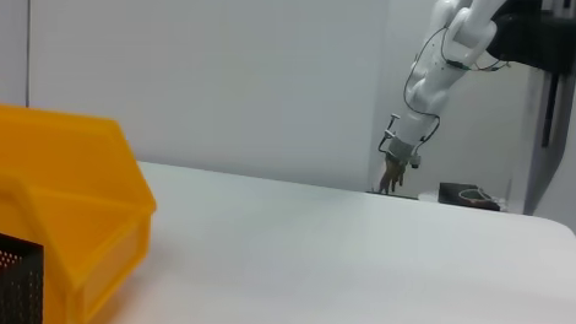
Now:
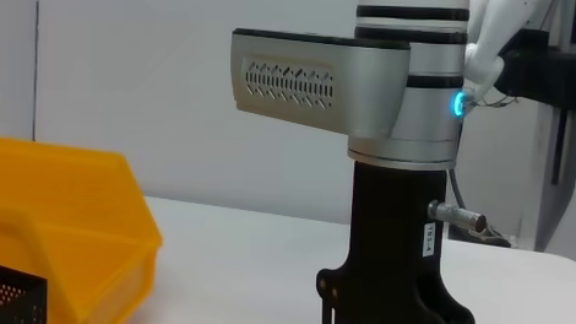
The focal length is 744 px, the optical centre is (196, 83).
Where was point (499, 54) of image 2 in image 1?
[492, 18]
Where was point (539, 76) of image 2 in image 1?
[532, 41]
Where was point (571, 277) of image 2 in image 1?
[559, 240]
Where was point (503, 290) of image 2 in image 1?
[492, 252]
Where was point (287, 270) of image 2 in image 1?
[280, 234]
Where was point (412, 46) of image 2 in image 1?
moved
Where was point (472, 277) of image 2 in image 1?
[462, 240]
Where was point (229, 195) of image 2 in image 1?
[223, 160]
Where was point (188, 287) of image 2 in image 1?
[182, 251]
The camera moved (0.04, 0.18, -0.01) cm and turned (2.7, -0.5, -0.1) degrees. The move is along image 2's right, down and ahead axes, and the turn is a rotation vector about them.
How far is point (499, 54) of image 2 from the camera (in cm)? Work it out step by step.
Same point in image 1: (492, 18)
Lens distortion: small
Without the rotation = (492, 18) rotated by (-2.7, 0.5, 0.1) degrees = (499, 54)
Disparity in x = 499 - 499 = 0 px, too small to triangulate
Depth by eye ≈ 200.0 cm
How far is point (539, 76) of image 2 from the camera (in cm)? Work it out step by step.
Same point in image 1: (532, 41)
Lens distortion: small
Without the rotation = (532, 41) rotated by (-2.7, 0.5, 0.1) degrees = (539, 77)
Disparity in y = 77 - 76 = 1 px, too small to triangulate
Depth by eye ≈ 194.8 cm
